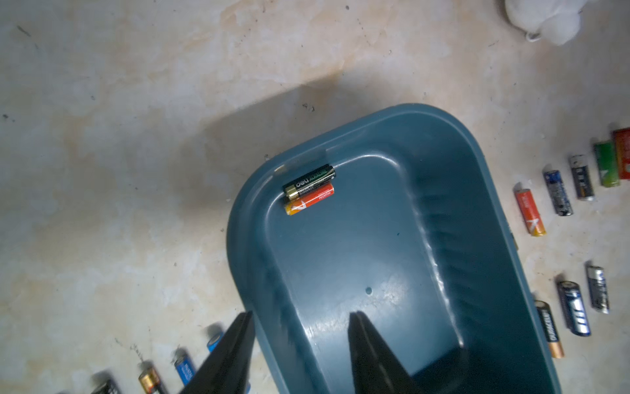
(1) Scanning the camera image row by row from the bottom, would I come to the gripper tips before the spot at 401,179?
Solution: Yes.
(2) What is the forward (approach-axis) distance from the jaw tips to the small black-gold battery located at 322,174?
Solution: About 105mm, forward only.
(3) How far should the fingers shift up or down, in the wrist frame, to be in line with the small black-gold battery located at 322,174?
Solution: Approximately 23mm up.
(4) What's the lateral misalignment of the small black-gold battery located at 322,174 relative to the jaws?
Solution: My estimate is 12mm right.
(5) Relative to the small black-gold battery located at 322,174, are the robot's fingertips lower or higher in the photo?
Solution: In the photo, the robot's fingertips appear lower than the small black-gold battery located at 322,174.
